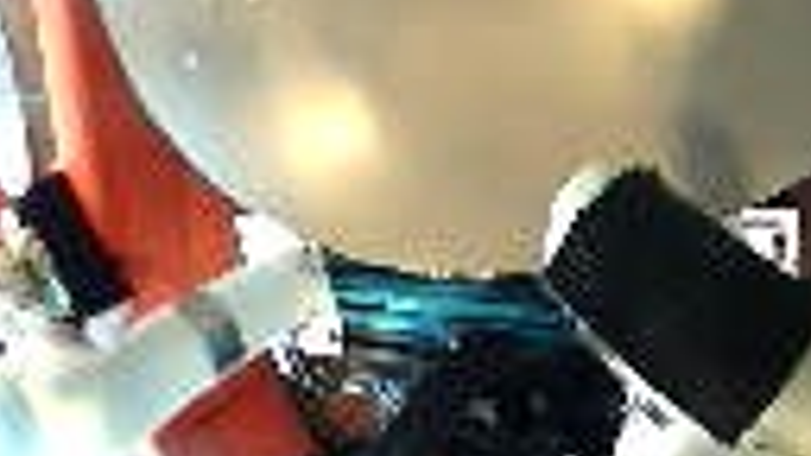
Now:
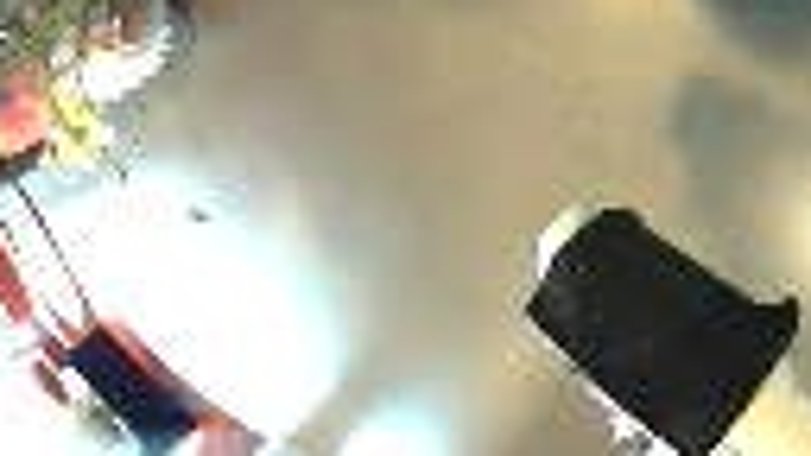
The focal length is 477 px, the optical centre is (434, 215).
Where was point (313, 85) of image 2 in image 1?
out of view
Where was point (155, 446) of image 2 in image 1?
[86, 302]
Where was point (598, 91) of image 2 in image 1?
out of view
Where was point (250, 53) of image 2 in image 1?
out of view
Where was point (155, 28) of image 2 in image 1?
out of view
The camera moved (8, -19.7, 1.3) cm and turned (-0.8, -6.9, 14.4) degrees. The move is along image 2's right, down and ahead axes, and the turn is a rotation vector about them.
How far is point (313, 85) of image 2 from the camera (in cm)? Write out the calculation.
In image 1: out of view, so can't triangulate
Depth by eye ≈ 19.7 cm
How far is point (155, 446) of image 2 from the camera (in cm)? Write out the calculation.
In image 1: (86, 302)
Lens distortion: too large to triangulate
Depth by eye ≈ 93.8 cm
